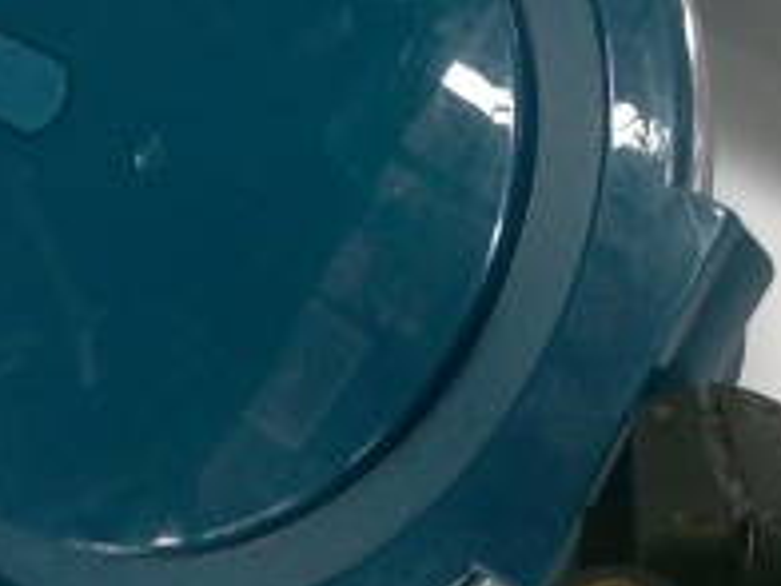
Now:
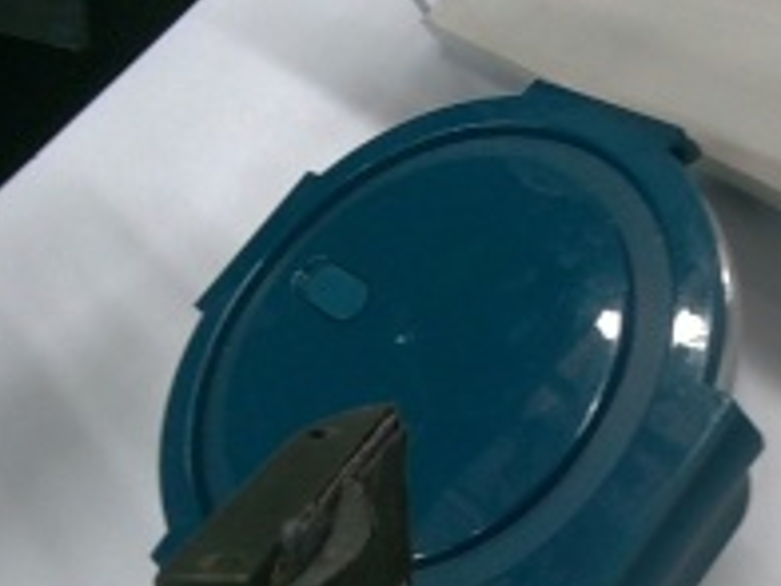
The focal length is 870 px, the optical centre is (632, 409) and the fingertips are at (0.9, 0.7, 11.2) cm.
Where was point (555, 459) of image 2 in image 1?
[443, 340]
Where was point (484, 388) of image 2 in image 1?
[300, 228]
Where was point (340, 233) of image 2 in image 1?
out of view
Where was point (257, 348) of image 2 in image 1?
out of view
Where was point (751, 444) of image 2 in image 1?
[756, 278]
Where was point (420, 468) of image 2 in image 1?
[214, 374]
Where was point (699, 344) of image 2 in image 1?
[655, 124]
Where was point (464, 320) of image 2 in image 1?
[242, 113]
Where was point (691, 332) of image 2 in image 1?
[639, 106]
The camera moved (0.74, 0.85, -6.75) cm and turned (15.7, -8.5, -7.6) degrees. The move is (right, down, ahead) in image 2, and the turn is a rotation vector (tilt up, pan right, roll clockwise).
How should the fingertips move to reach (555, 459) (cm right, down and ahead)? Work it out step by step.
In image 1: (443, 340)
Lens distortion: small
Corrected for the turn = (443, 340) rotated by (-15.7, 8.5, 7.6) degrees = (569, 563)
Disparity in y = 563 - 459 = 104 px
Pixels from centre = 563 - 409 = 154 px
Depth = (focal length × move down - pixels from centre × move ahead) / disparity = (870 × 0.85 - 154 × (-6.75)) / 104 = (739.5 - (-1039.5)) / 104 = 1779 / 104 = 17.1 cm
Right of the camera = (x - centre x) × depth / focal length = (555 - 632) × 17.1 / 870 = -1.5 cm
Down from the camera = (y - centre y) × depth / focal length = (459 - 409) × 17.1 / 870 = 1.0 cm
Offset = (right, down, depth) - fingertips = (-1.5, 1.0, 17.1) - (0.9, 0.7, 11.2) = (-2.4, 0.3, 5.9) cm
If I closed now, would that point be between the fingertips? no
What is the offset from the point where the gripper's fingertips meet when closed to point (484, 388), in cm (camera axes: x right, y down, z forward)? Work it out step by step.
In image 1: (300, 228)
Lens distortion: small
Corrected for the turn = (300, 228) rotated by (-15.7, 8.5, 7.6) degrees = (457, 440)
Disparity in y = 440 - 388 = 52 px
Pixels from centre = 440 - 409 = 31 px
Depth = (focal length × move down - pixels from centre × move ahead) / disparity = (870 × 0.85 - 31 × (-6.75)) / 52 = (739.5 - (-209.25)) / 52 = 948.75 / 52 = 18.2 cm
Right of the camera = (x - centre x) × depth / focal length = (484 - 632) × 18.2 / 870 = -3.1 cm
Down from the camera = (y - centre y) × depth / focal length = (388 - 409) × 18.2 / 870 = -0.4 cm
Offset = (right, down, depth) - fingertips = (-3.1, -0.4, 18.2) - (0.9, 0.7, 11.2) = (-4.0, -1.1, 7.0) cm
If I closed now, would that point be between the fingertips? no
